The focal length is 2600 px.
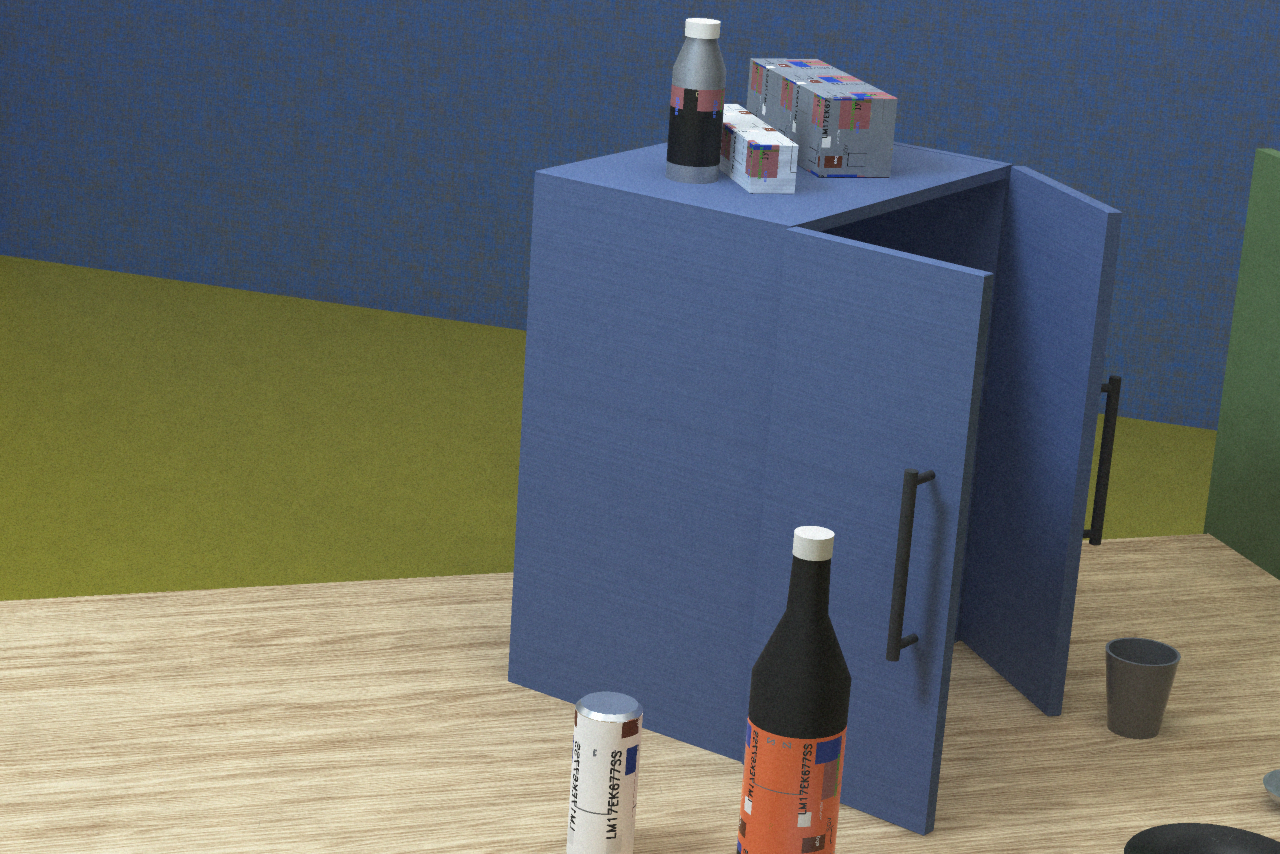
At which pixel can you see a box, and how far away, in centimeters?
(825, 116), 229.9 centimeters

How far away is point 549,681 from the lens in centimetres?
237.4

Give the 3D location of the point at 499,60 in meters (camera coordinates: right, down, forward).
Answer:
(-0.307, -0.802, 5.693)

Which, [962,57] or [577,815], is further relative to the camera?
[962,57]

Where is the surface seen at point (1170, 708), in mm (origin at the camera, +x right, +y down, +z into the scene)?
(498, 264, 2443)

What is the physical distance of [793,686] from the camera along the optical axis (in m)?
1.94

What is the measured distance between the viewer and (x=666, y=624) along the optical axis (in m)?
2.28

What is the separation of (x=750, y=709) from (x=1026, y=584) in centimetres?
53.3

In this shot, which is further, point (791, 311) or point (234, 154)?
point (234, 154)

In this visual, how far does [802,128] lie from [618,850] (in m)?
0.69

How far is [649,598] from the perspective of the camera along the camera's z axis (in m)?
2.29

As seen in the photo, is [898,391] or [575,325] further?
[575,325]

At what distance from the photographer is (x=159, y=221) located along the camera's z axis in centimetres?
604.3

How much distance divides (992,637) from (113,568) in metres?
2.15

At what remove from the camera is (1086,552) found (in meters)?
2.85

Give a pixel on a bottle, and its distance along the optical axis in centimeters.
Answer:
(797, 718), 194.8 centimeters

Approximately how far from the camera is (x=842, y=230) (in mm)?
2543

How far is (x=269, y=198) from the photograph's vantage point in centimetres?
594.5

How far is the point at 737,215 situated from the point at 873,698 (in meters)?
0.41
